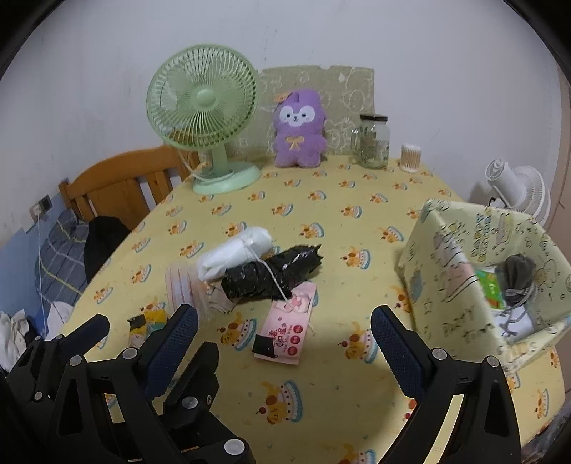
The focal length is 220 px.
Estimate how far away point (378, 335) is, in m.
0.100
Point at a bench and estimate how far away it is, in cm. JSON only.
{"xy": [321, 200], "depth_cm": 38.7}
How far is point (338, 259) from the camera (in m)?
0.266
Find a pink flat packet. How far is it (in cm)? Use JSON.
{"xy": [289, 327], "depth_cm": 18.9}
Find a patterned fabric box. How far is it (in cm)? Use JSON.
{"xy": [446, 278], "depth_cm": 12.5}
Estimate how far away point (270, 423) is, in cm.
12.8
